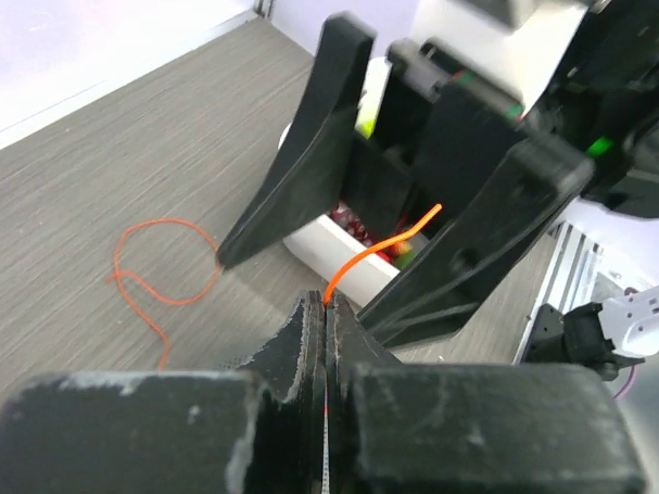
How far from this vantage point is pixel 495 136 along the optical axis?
5.93 inches

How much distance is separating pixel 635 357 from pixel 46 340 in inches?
25.91

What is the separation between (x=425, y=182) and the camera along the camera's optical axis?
18.5cm

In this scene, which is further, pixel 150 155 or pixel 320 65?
pixel 150 155

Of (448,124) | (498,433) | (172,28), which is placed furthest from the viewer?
(172,28)

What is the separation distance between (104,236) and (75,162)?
0.12 m

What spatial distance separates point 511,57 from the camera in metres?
0.15

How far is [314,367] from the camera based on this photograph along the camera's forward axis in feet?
0.27

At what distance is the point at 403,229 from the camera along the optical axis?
219 millimetres

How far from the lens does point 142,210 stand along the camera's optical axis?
1.794 feet

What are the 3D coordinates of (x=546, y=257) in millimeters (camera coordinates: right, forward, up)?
(384, 746, -19)

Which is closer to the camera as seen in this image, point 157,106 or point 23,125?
point 23,125

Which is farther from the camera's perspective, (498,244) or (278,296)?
(278,296)

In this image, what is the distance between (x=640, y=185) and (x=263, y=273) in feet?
1.40

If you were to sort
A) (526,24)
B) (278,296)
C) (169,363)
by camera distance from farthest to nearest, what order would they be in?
1. (278,296)
2. (169,363)
3. (526,24)

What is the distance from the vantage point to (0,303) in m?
0.45

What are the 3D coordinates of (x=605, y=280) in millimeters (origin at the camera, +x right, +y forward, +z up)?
(501, 763, -61)

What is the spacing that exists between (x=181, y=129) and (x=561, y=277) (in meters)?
0.67

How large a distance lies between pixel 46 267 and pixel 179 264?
0.468 feet

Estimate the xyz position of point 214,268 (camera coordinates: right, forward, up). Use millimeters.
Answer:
(-145, 540, -27)

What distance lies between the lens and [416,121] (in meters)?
0.19

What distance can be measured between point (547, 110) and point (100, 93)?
620 mm

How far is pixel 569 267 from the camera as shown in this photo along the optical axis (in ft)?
2.46
